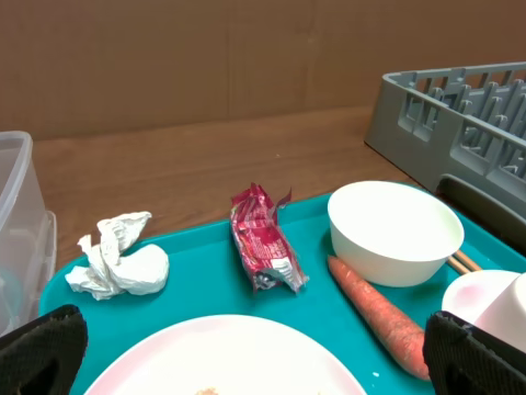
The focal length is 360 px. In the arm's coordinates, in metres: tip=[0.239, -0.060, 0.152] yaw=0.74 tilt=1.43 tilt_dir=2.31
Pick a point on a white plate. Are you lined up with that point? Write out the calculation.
White plate: at (237, 354)
Going straight down, the gripper lands: below the image
Gap right in the image ~ -0.008 m
Gap up in the image ~ 0.086 m
Image right, in the arm's axes = (cos(yaw), sin(yaw)) = (cos(0.74), sin(0.74)) = (0.738, 0.674)
Image up, in the arm's axes = (-sin(yaw), cos(yaw)) = (-0.674, 0.738)
Move = gap right * image right + gap up * image up = -0.008 * (0.738, 0.674) + 0.086 * (-0.674, 0.738) = (-0.064, 0.058) m
Target = tip + move = (0.239, -0.060) + (-0.064, 0.058) = (0.175, -0.002) m
Distance to move = sqrt((-0.064)**2 + 0.058**2) = 0.086 m
Lined up (within 0.02 m)? 0.086 >= 0.02, so no
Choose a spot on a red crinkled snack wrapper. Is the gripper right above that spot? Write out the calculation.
Red crinkled snack wrapper: at (249, 218)
Going straight down, the gripper lands: below the image
Gap right in the image ~ -0.003 m
Gap up in the image ~ 0.230 m
Image right, in the arm's axes = (cos(yaw), sin(yaw)) = (cos(0.74), sin(0.74)) = (0.738, 0.674)
Image up, in the arm's axes = (-sin(yaw), cos(yaw)) = (-0.674, 0.738)
Move = gap right * image right + gap up * image up = -0.003 * (0.738, 0.674) + 0.230 * (-0.674, 0.738) = (-0.157, 0.168) m
Target = tip + move = (0.239, -0.060) + (-0.157, 0.168) = (0.082, 0.108) m
Distance to move = sqrt((-0.157)**2 + 0.168**2) = 0.230 m
Lined up (within 0.02 m)? 0.230 >= 0.02, so no
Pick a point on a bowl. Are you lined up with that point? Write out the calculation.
Bowl: at (398, 232)
Going straight down, the gripper lands: below the image
Gap right in the image ~ 0.146 m
Gap up in the image ~ 0.216 m
Image right, in the arm's axes = (cos(yaw), sin(yaw)) = (cos(0.74), sin(0.74)) = (0.738, 0.674)
Image up, in the arm's axes = (-sin(yaw), cos(yaw)) = (-0.674, 0.738)
Move = gap right * image right + gap up * image up = 0.146 * (0.738, 0.674) + 0.216 * (-0.674, 0.738) = (-0.038, 0.258) m
Target = tip + move = (0.239, -0.060) + (-0.038, 0.258) = (0.201, 0.198) m
Distance to move = sqrt((-0.038)**2 + 0.258**2) = 0.261 m
Lined up (within 0.02 m)? 0.261 >= 0.02, so no
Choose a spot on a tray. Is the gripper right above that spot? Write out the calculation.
Tray: at (207, 290)
Going straight down, the gripper lands: below the image
Gap right in the image ~ -0.037 m
Gap up in the image ~ 0.153 m
Image right, in the arm's axes = (cos(yaw), sin(yaw)) = (cos(0.74), sin(0.74)) = (0.738, 0.674)
Image up, in the arm's axes = (-sin(yaw), cos(yaw)) = (-0.674, 0.738)
Move = gap right * image right + gap up * image up = -0.037 * (0.738, 0.674) + 0.153 * (-0.674, 0.738) = (-0.130, 0.088) m
Target = tip + move = (0.239, -0.060) + (-0.130, 0.088) = (0.109, 0.028) m
Distance to move = sqrt((-0.130)**2 + 0.088**2) = 0.157 m
Lined up (within 0.02 m)? 0.157 >= 0.02, so no
